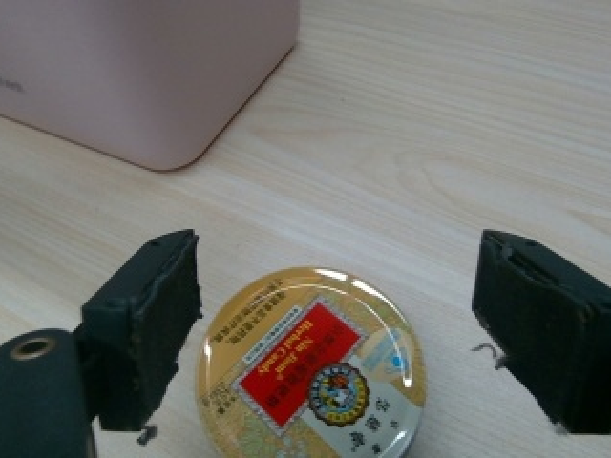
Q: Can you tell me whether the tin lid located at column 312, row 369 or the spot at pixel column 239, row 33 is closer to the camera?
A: tin lid located at column 312, row 369
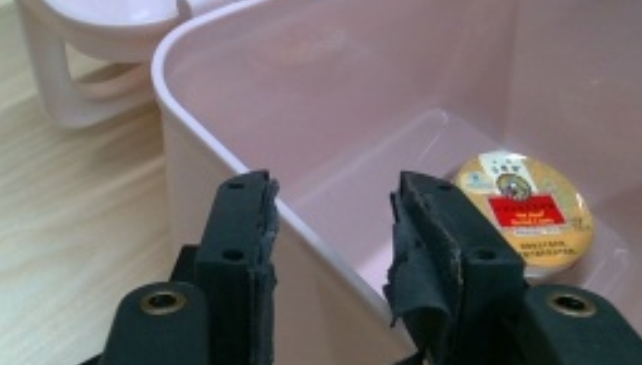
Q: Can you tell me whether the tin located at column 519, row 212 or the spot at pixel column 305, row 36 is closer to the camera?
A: spot at pixel column 305, row 36
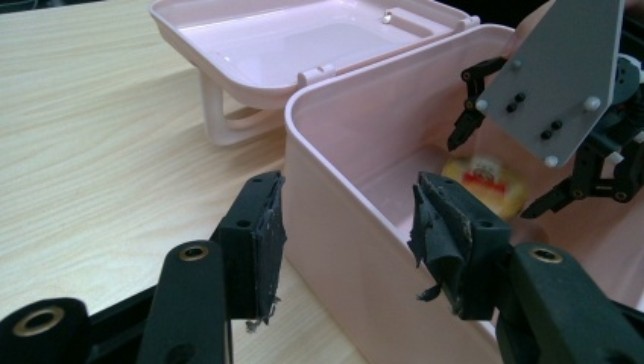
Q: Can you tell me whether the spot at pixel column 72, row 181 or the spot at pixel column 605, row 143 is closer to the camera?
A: spot at pixel column 605, row 143
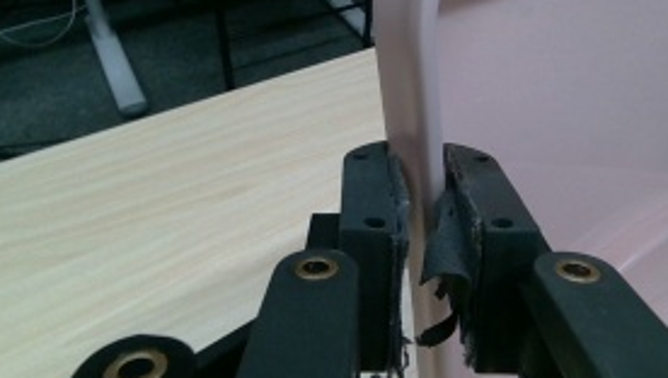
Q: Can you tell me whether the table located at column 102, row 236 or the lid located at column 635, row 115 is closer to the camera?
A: lid
